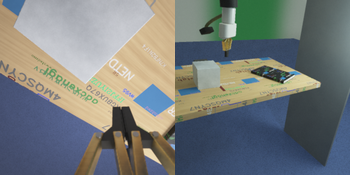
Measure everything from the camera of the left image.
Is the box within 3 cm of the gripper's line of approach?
no

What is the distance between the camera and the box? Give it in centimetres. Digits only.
12.3

